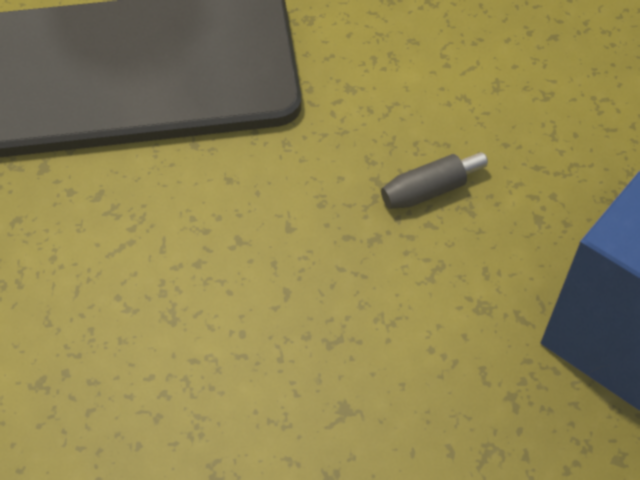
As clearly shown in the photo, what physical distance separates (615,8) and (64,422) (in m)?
0.267

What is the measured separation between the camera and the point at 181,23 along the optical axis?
36.2cm

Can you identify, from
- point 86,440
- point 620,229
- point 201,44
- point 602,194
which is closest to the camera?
point 620,229

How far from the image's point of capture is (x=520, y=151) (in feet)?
1.096

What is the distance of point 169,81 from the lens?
0.345m

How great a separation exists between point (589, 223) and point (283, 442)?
0.130 meters

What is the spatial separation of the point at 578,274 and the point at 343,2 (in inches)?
7.01

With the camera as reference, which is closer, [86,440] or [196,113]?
[86,440]

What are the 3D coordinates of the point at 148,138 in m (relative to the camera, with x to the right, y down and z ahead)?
(-0.063, -0.037, 0.336)

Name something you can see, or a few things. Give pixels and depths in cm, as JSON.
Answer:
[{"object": "plug", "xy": [430, 180], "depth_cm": 31.3}]

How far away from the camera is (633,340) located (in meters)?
0.255

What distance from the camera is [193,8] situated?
1.204 ft

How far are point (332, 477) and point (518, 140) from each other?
144 mm

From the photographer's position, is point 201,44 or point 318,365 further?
point 201,44

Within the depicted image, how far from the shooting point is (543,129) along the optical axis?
0.340 m

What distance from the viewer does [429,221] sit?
317 mm

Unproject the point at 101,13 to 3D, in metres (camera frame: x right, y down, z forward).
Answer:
(-0.087, -0.090, 0.366)

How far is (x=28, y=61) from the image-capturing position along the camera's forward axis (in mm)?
352
